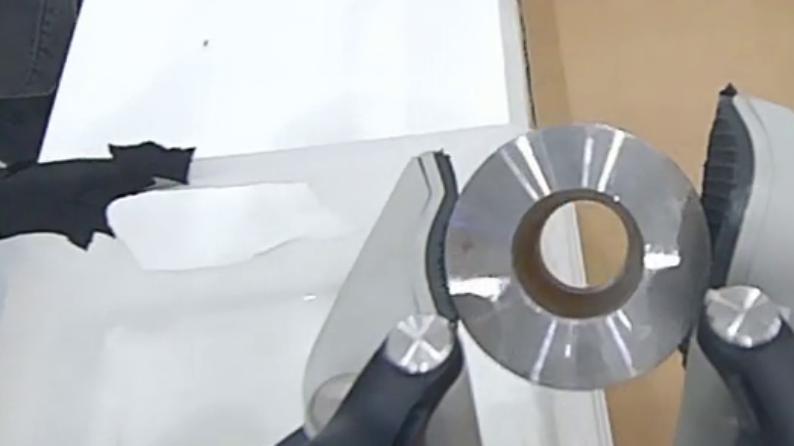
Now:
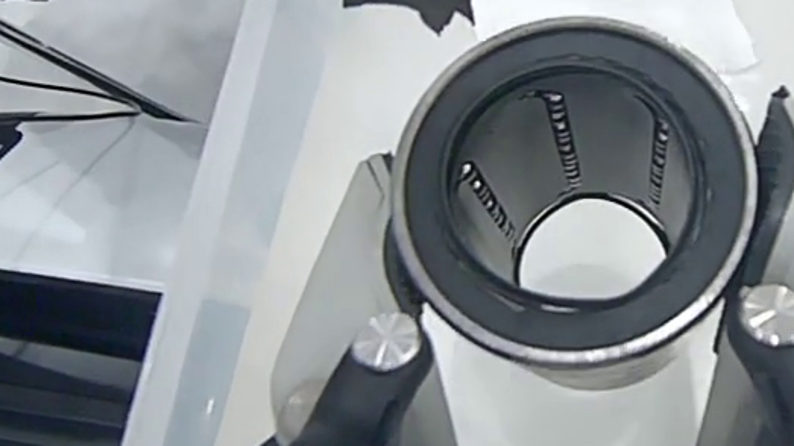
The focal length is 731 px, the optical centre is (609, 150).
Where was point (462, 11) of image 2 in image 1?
[101, 230]
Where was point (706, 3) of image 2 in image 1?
[292, 196]
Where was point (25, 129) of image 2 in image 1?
out of view
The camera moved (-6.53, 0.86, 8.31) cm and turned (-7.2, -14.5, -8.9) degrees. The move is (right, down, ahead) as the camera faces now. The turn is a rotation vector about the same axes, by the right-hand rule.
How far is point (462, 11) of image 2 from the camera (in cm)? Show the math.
Match in image 1: (101, 230)
Lens distortion: too large to triangulate
Estimated depth ≈ 19.0 cm
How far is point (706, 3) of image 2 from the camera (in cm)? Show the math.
Match in image 1: (292, 196)
Lens distortion: small
Without the rotation = (292, 196) rotated by (7.2, 14.5, 8.9) degrees = (497, 71)
Parallax in x = 497 − 706 = -209 px
Pixels from centre = 497 − 609 = -112 px
Depth = (focal length × move right − pixels from centre × move ahead) ÷ parallax = (731 × (-6.53) − (-112) × 8.31) ÷ (-209) = (-4773.43 − (-930.72)) ÷ (-209) = -3842.71 ÷ (-209) = 18.4 cm
